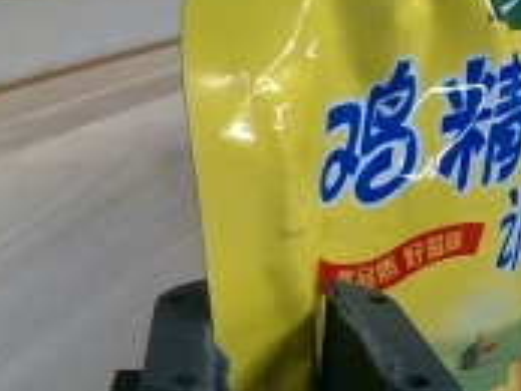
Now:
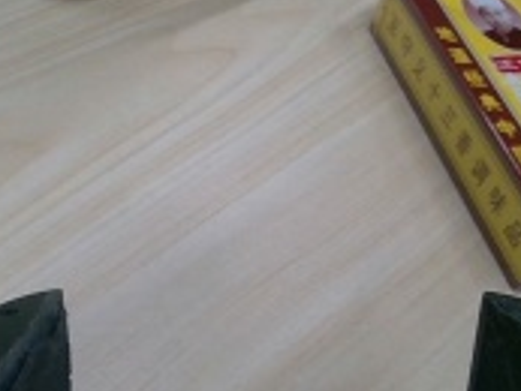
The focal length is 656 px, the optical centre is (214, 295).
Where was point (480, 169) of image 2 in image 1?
hidden
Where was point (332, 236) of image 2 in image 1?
hidden
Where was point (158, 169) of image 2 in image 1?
[7, 278]
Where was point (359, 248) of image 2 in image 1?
hidden
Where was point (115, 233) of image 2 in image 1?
out of view
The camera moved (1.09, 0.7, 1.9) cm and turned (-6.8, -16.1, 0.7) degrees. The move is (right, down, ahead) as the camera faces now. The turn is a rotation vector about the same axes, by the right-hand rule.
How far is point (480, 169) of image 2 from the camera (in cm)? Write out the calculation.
Same point in image 1: hidden, so can't triangulate
Depth ≈ 19.5 cm
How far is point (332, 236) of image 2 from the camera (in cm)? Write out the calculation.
Same point in image 1: hidden, so can't triangulate
Depth ≈ 19.0 cm
